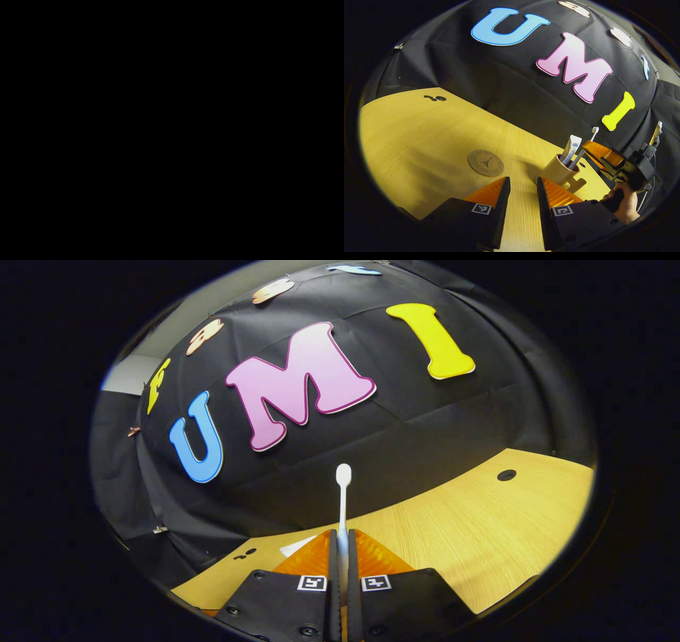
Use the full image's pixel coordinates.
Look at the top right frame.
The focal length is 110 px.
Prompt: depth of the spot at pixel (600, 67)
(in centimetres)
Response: 36.7 cm

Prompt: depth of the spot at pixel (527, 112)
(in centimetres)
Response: 55.0 cm

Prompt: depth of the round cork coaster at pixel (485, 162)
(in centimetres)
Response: 24.8 cm

